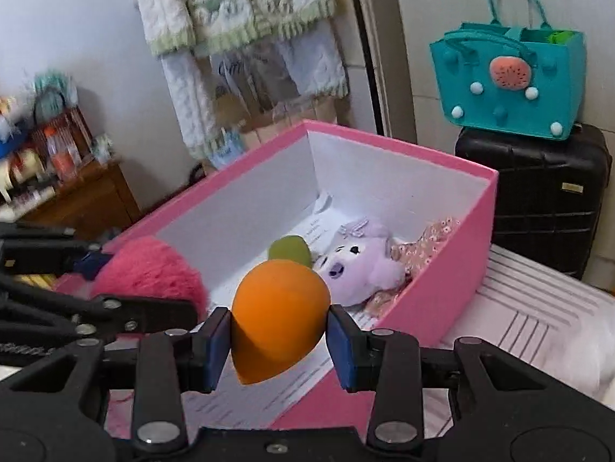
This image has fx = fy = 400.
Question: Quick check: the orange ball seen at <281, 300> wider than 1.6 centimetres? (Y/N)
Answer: Y.

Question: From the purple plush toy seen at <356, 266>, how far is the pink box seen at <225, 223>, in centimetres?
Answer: Measured in 3D, the distance from the purple plush toy seen at <356, 266> to the pink box seen at <225, 223> is 13.0 centimetres.

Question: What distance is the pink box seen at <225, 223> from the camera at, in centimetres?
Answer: From where the picture was taken, the pink box seen at <225, 223> is about 37.0 centimetres away.

